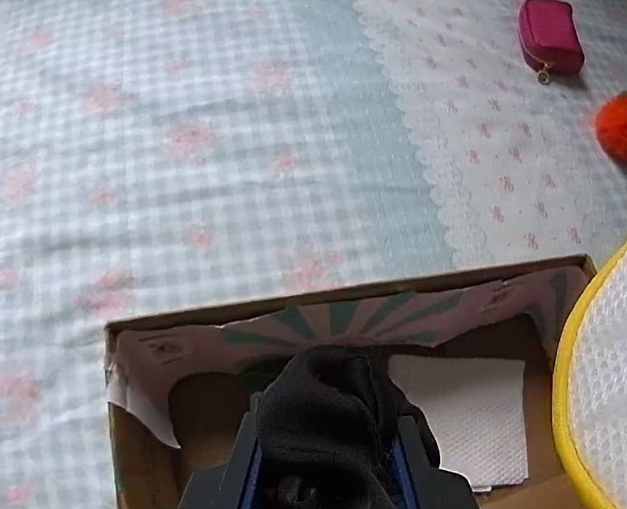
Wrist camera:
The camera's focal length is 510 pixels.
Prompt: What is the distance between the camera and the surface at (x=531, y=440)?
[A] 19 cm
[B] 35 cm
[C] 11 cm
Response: B

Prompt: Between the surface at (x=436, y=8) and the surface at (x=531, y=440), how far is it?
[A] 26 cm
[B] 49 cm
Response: B

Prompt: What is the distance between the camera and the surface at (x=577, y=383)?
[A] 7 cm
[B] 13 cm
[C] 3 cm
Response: B

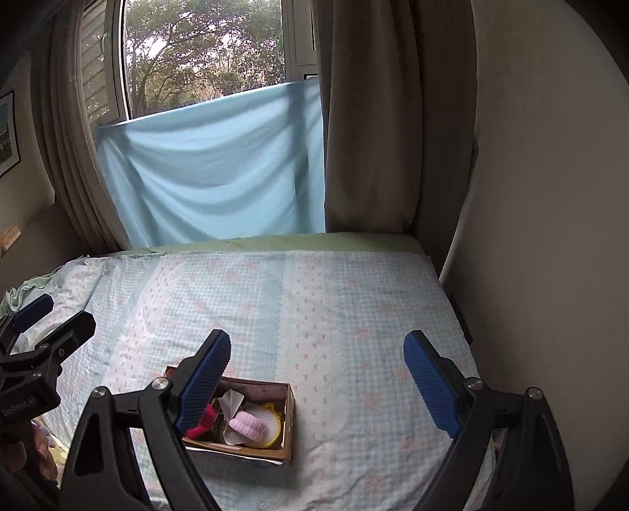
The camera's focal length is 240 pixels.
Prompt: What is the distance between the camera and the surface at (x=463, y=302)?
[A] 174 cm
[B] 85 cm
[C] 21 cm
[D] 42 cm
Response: B

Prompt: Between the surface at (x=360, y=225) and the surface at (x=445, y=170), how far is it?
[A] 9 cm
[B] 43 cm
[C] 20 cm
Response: B

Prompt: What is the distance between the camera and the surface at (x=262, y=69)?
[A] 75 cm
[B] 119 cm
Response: A

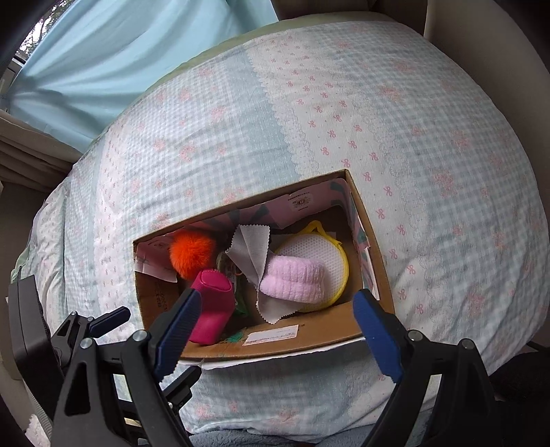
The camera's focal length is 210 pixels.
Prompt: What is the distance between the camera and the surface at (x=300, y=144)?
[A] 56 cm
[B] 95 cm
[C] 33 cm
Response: C

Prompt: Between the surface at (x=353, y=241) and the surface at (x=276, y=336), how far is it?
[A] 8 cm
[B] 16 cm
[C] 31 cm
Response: B

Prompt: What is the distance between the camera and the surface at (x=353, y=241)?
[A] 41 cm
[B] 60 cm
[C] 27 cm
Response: C

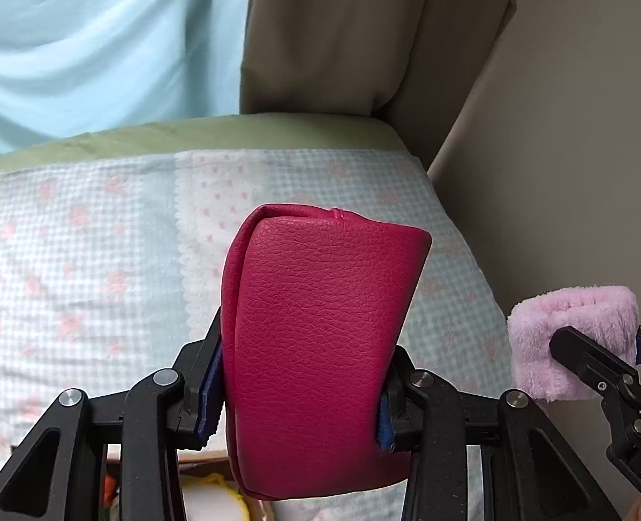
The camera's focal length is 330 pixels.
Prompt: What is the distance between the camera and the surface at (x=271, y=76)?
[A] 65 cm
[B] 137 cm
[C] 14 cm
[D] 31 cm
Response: A

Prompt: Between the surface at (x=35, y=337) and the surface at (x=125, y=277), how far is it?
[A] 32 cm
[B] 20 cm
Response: B

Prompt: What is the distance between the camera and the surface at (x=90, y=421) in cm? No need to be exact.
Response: 6 cm

